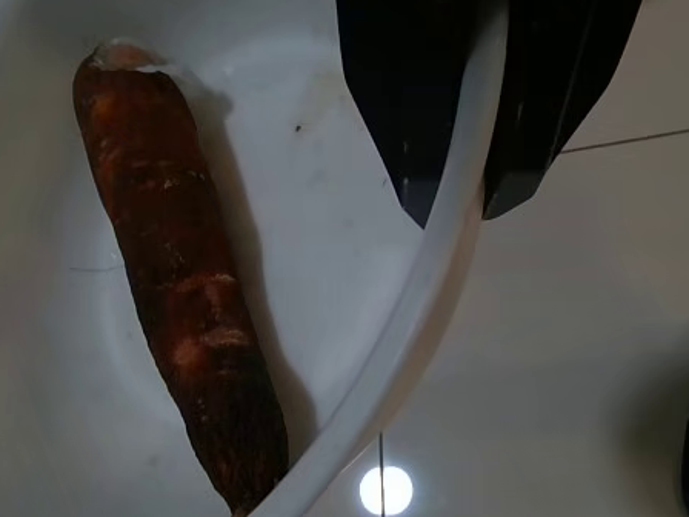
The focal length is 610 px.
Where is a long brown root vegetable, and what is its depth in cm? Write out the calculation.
Location: (180, 293)
Edges: (133, 296), (235, 263)
Size in pixels = sqrt((235 - 133)^2 + (296 - 263)^2) = 107 px
Physical size: about 2.4 cm
Depth = focal length * physical size / size in pixels = 610 * 2.4 / 107 = 13.7 cm
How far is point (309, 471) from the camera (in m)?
0.076
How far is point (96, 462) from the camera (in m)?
0.146
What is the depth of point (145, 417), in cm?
15.0
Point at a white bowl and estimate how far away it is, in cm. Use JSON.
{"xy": [46, 508], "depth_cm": 13.6}
